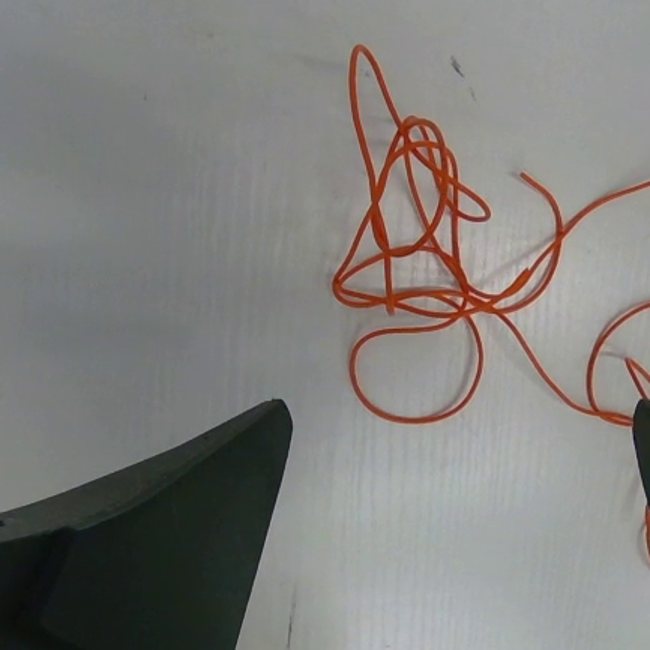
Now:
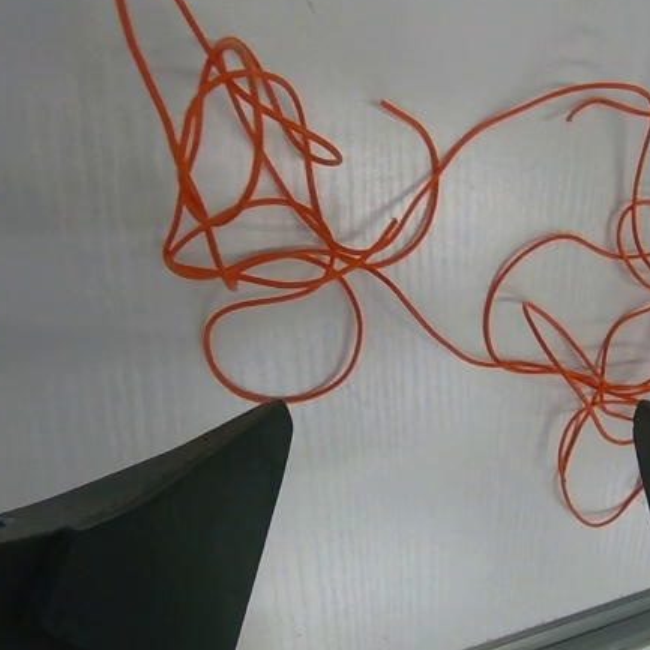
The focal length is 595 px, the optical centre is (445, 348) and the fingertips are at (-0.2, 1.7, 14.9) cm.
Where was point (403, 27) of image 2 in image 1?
[545, 115]
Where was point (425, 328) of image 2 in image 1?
[537, 369]
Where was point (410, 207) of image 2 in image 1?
[535, 264]
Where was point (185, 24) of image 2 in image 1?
[385, 106]
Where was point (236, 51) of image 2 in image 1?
[419, 127]
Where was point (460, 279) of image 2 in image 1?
[570, 332]
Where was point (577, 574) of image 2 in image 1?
out of view
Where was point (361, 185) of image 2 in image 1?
[494, 241]
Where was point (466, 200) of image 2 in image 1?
[582, 262]
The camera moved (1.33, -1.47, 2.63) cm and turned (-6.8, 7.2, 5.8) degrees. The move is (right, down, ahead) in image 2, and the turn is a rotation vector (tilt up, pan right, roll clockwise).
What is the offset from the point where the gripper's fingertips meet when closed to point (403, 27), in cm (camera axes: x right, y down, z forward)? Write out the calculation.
Match in image 1: (545, 115)
Lens distortion: small
Without the rotation = (545, 115) rotated by (6.8, -7.2, -5.8) degrees = (444, 27)
Parallax in x = 444 - 403 = 41 px
Pixels from centre = 444 - 445 = -1 px
Depth = (focal length × move right - pixels from centre × move ahead) / parallax = (595 × 1.33 - (-1) × 2.63) / 41 = (791.35 - (-2.63)) / 41 = 793.98 / 41 = 19.4 cm
Right of the camera = (x - centre x) × depth / focal length = (403 - 445) × 19.4 / 595 = -1.4 cm
Down from the camera = (y - centre y) × depth / focal length = (27 - 348) × 19.4 / 595 = -10.5 cm
From the fingertips = (right, down, depth) - fingertips = (-1.4, -10.5, 19.4) - (-0.2, 1.7, 14.9) = (-1.2, -12.2, 4.5) cm
Between the fingers? no
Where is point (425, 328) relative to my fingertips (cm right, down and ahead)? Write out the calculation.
Match in image 1: (537, 369)
Lens distortion: small
Without the rotation = (537, 369) rotated by (6.8, -7.2, -5.8) degrees = (460, 293)
Parallax in x = 460 - 425 = 35 px
Pixels from centre = 460 - 445 = 15 px
Depth = (focal length × move right - pixels from centre × move ahead) / parallax = (595 × 1.33 - 15 × 2.63) / 35 = (791.35 - 39.45) / 35 = 751.9 / 35 = 21.5 cm
Right of the camera = (x - centre x) × depth / focal length = (425 - 445) × 21.5 / 595 = -0.7 cm
Down from the camera = (y - centre y) × depth / focal length = (328 - 348) × 21.5 / 595 = -0.7 cm
From the fingertips = (right, down, depth) - fingertips = (-0.7, -0.7, 21.5) - (-0.2, 1.7, 14.9) = (-0.5, -2.4, 6.6) cm
Between the fingers? no
